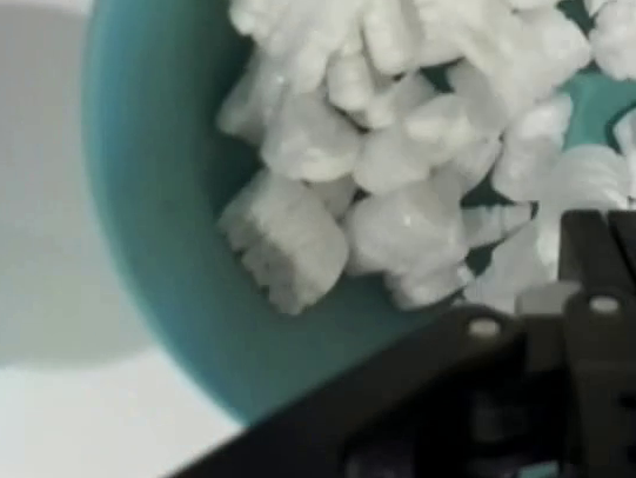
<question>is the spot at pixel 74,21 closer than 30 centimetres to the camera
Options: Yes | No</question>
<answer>Yes</answer>
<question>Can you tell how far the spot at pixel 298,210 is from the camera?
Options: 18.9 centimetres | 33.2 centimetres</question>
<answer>18.9 centimetres</answer>
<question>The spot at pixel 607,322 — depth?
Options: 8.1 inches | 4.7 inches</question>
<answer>4.7 inches</answer>
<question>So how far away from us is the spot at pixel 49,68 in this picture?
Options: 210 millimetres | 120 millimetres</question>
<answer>210 millimetres</answer>
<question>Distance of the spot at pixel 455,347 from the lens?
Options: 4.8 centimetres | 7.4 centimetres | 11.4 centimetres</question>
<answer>11.4 centimetres</answer>
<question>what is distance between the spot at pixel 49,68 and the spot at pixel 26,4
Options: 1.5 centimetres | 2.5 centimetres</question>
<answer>1.5 centimetres</answer>
